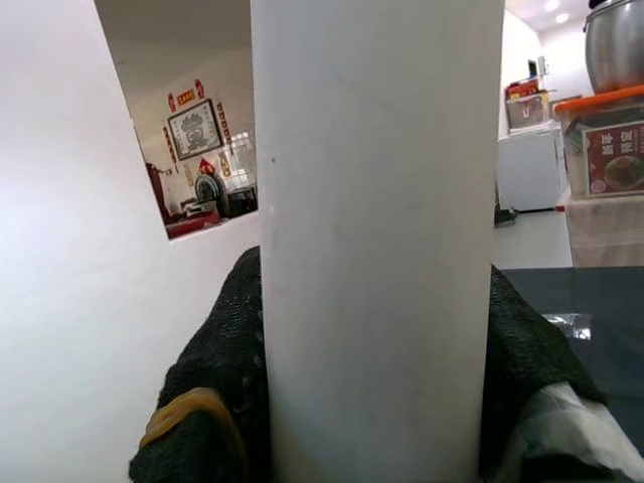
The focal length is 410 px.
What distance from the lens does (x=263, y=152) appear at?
6.0cm

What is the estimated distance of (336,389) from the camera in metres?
0.055

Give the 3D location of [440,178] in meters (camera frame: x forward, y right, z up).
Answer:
(0.056, 0.016, 0.008)

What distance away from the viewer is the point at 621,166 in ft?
2.959

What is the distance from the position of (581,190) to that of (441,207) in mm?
1111

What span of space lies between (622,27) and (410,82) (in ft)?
3.784

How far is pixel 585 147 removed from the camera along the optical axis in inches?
37.62

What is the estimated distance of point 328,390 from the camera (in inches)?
2.16

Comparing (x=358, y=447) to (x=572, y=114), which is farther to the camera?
(x=572, y=114)

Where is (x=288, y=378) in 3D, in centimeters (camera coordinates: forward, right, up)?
(5.8, -0.5, -2.0)

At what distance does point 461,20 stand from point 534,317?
4.8 centimetres

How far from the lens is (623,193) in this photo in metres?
0.908

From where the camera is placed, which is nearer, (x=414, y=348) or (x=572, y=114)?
(x=414, y=348)

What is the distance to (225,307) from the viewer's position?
0.221 feet

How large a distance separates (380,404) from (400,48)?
1.93 inches

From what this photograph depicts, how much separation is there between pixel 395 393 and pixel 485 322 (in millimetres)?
17

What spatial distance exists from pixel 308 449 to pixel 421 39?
60 millimetres

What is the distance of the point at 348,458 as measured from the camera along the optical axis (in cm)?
5.6

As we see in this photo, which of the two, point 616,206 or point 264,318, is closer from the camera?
point 264,318

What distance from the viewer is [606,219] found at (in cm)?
91.6

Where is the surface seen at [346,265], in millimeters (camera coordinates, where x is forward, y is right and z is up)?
(54, 3, -4)
